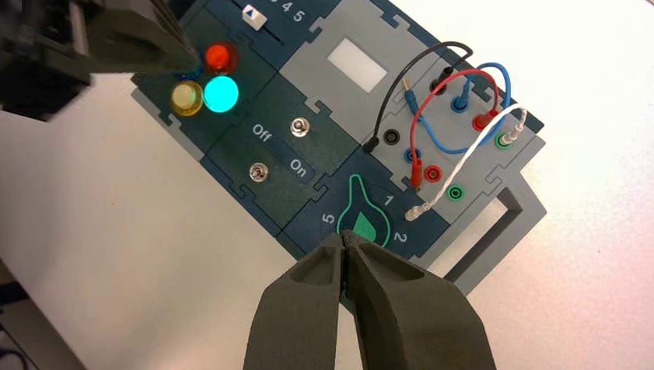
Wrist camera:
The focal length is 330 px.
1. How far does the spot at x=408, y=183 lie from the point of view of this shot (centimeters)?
That's 27.4 cm.
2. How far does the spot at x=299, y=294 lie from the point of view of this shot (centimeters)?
That's 8.1 cm.
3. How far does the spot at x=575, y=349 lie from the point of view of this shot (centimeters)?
That's 32.4 cm.
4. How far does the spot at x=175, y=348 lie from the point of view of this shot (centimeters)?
That's 38.6 cm.
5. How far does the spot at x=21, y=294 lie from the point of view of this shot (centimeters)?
That's 43.9 cm.
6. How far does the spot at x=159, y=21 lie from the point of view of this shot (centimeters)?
That's 19.0 cm.
